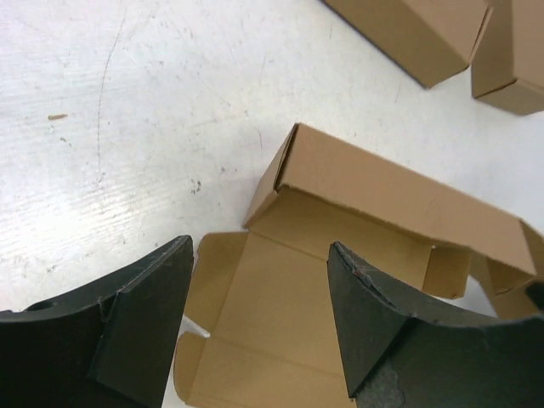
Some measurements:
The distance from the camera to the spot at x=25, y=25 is 23.9 cm.
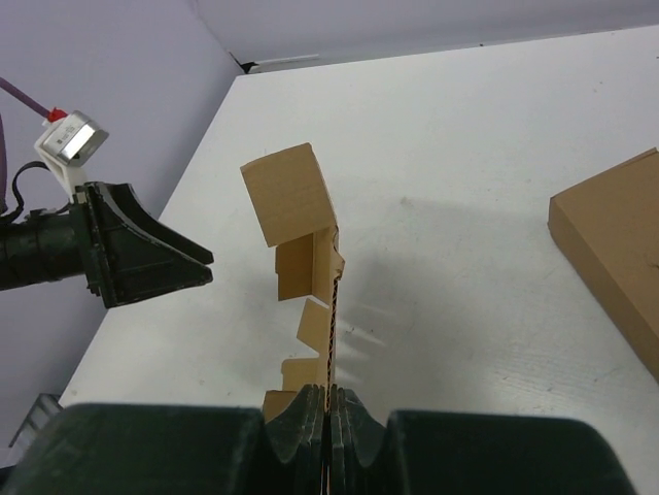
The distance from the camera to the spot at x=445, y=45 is 60.8 cm.
